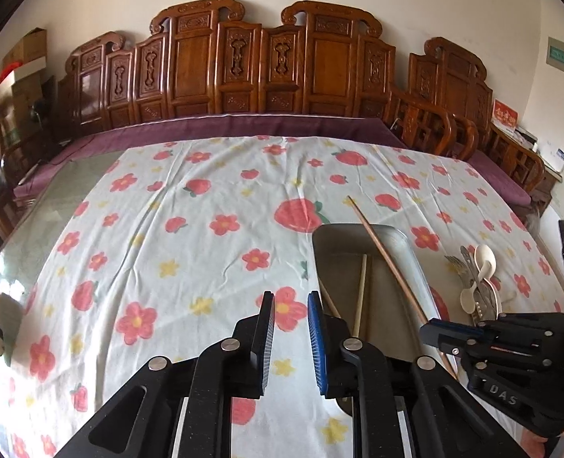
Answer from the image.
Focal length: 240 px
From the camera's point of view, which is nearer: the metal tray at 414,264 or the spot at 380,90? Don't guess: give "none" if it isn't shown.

The metal tray at 414,264.

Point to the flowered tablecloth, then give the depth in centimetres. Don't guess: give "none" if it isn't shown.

199,247, 31.2 centimetres

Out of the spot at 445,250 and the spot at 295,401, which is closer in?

Going with the spot at 295,401.

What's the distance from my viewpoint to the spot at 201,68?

Roughly 97.0 centimetres.

